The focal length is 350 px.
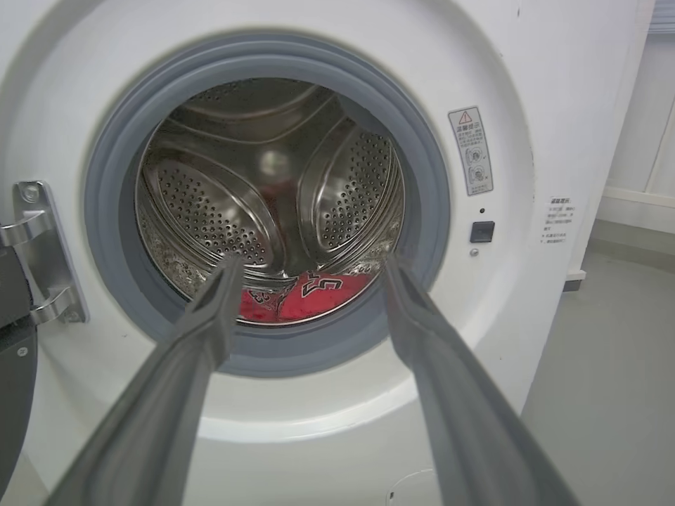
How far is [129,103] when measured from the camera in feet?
0.854

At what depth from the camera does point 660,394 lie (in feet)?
2.524

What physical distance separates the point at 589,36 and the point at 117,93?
0.380 meters

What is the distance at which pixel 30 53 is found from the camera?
227 mm

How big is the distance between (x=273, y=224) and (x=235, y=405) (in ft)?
1.320

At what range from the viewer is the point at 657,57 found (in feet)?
4.295

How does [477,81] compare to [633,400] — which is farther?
[633,400]

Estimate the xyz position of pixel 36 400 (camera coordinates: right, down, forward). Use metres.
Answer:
(-0.316, 0.155, 0.342)

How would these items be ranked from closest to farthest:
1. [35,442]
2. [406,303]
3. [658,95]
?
[406,303] < [35,442] < [658,95]

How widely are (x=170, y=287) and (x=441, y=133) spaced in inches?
13.97

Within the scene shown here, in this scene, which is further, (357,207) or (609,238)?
(609,238)

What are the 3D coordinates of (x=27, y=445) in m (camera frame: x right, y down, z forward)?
(-0.353, 0.221, 0.368)

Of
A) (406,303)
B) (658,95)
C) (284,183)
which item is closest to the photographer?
(406,303)

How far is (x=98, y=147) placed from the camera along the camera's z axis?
10.68 inches

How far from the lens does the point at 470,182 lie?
0.336 metres

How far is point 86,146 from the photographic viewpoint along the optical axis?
0.887 ft

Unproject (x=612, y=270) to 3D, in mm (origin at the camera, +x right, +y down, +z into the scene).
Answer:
(990, 62, 1287)

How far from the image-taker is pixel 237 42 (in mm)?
255

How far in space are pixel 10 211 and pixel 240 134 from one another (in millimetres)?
412

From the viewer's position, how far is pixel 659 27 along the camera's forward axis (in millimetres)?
1250

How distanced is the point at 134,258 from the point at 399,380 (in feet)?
1.082

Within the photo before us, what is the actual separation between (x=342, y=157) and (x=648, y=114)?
1.465m

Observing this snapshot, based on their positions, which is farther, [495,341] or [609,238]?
[609,238]
